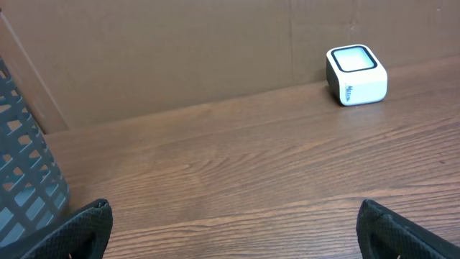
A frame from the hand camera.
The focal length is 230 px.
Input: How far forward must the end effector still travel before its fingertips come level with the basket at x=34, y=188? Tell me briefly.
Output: 14.2 centimeters.
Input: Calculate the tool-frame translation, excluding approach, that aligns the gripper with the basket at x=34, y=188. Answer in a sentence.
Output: It's 23.0 centimeters left and 10.8 centimeters down in the gripper's frame.
